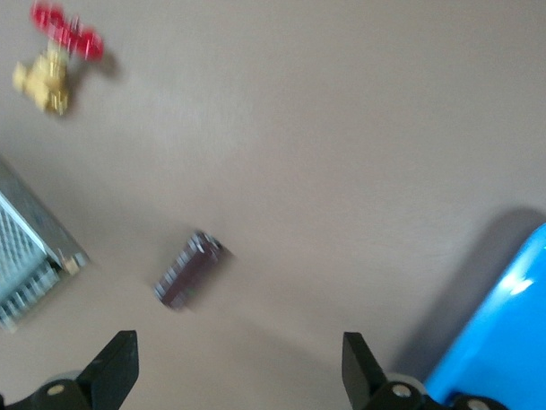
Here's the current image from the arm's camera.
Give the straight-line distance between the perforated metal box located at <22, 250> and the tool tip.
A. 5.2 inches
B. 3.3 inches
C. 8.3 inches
C. 8.3 inches
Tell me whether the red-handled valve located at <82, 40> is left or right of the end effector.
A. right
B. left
B. left
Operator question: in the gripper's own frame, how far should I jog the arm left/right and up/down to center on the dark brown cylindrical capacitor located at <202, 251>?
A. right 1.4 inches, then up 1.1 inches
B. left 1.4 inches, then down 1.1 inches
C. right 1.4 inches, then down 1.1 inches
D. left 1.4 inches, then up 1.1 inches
D. left 1.4 inches, then up 1.1 inches
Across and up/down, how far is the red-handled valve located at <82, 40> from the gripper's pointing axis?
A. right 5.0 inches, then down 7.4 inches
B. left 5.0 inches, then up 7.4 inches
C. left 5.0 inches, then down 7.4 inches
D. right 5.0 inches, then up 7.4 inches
B. left 5.0 inches, then up 7.4 inches
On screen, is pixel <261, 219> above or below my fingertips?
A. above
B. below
A. above
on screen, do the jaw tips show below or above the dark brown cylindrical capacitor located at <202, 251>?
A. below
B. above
A. below
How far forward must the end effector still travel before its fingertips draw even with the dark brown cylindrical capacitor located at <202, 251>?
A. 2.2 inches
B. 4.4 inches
B. 4.4 inches
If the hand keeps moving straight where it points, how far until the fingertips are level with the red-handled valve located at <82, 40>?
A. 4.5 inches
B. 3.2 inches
A. 4.5 inches
